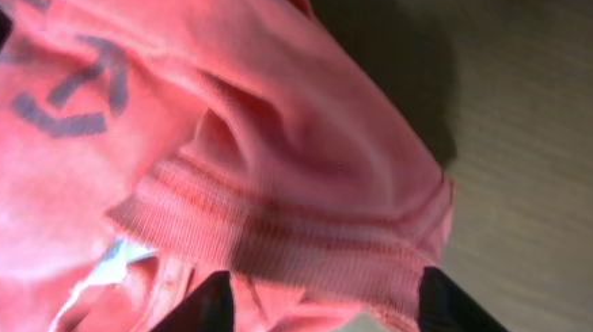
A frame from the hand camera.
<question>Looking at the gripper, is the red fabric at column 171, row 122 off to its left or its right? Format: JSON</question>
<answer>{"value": "left"}</answer>
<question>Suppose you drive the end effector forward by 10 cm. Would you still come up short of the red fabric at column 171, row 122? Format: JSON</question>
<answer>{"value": false}</answer>
